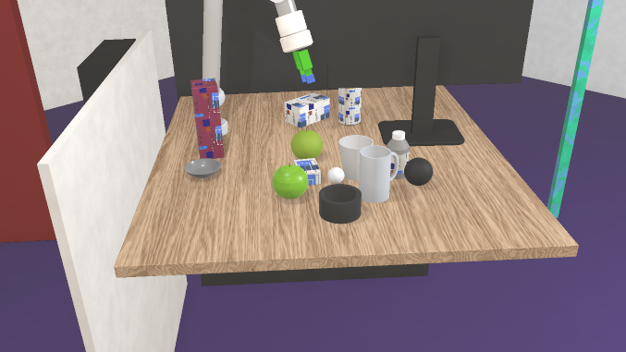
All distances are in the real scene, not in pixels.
> Can you measure the spot at pixel (134, 164) to the spot at pixel (298, 171)?
Somewhere around 0.55 metres.
> Is the spot at pixel (134, 164) nearer the camera than the cup at (352, 154) is? (yes/no)
No.
> In the actual world, the bottle at (400, 151) is how far from the cup at (352, 154)?
Just about 0.12 metres.
> Depth of the spot at pixel (298, 171) from the viewer?
The spot at pixel (298, 171) sits about 1.32 metres away.
> Measure the spot at pixel (450, 272) to the box at (310, 170), straight line.
Around 1.27 metres, point to point.
> between the bottle at (400, 151) and the spot at pixel (450, 272) which is further from camera
The spot at pixel (450, 272) is further.
